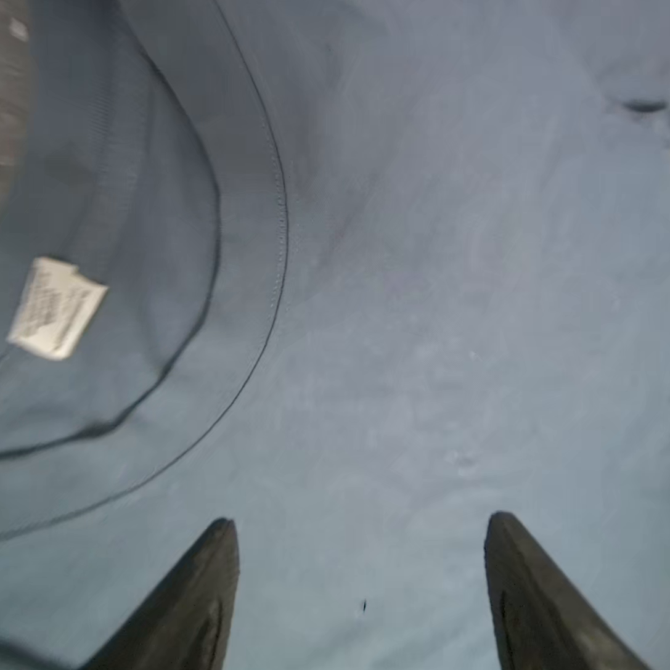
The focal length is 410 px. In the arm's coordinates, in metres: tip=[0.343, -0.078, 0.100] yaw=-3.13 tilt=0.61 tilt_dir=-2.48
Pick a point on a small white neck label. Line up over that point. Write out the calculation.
Small white neck label: at (62, 297)
Going straight down, the gripper lands at: (258, 423)
Offset right in the picture ≈ -0.061 m
Offset up in the picture ≈ 0.050 m
Picture right, in the arm's axes = (cos(yaw), sin(yaw)) = (cos(-3.13), sin(-3.13)) = (-1.000, -0.012)
Picture up, in the arm's axes = (-sin(yaw), cos(yaw)) = (0.012, -1.000)
Move = offset right × picture right + offset up × picture up = -0.061 × (-1.000, -0.012) + 0.050 × (0.012, -1.000) = (0.062, -0.049) m
New position = tip + move = (0.343, -0.078) + (0.062, -0.049) = (0.405, -0.127) m
Distance to move = √(0.062² + (-0.049)²) = 0.079 m
Lined up to begin with (within 0.02 m)? 0.079 ≥ 0.02, so no
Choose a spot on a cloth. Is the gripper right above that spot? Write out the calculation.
Cloth: at (432, 317)
Going straight down, the gripper lands at: (258, 423)
Offset right in the picture ≈ 0.085 m
Offset up in the picture ≈ 0.035 m
Picture right, in the arm's axes = (cos(yaw), sin(yaw)) = (cos(-3.13), sin(-3.13)) = (-1.000, -0.012)
Picture up, in the arm's axes = (-sin(yaw), cos(yaw)) = (0.012, -1.000)
Move = offset right × picture right + offset up × picture up = 0.085 × (-1.000, -0.012) + 0.035 × (0.012, -1.000) = (-0.085, -0.036) m
New position = tip + move = (0.343, -0.078) + (-0.085, -0.036) = (0.258, -0.114) m
Distance to move = √((-0.085)² + (-0.036)²) = 0.092 m
Lined up (within 0.02 m)? 0.092 ≥ 0.02, so no
